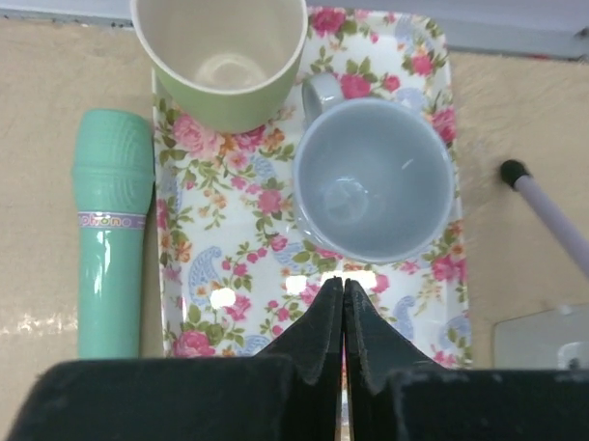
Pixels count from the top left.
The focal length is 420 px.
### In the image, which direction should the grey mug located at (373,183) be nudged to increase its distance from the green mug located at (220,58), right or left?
right

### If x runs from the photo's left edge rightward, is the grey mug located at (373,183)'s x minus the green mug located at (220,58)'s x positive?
yes

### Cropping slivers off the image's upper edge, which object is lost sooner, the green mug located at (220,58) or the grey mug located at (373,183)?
the green mug

